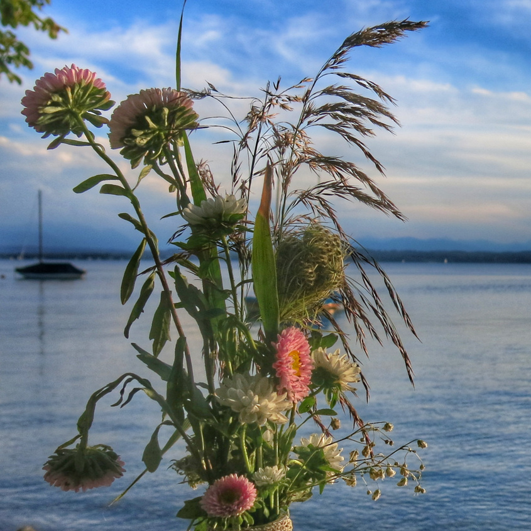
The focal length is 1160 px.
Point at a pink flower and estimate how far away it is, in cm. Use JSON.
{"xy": [60, 100], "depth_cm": 68.7}
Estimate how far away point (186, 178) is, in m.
0.715
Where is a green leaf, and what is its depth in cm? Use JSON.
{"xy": [264, 264], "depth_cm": 65.5}
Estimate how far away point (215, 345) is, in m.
0.704
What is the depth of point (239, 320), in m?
0.692
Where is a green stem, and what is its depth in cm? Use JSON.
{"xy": [149, 242], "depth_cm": 68.7}
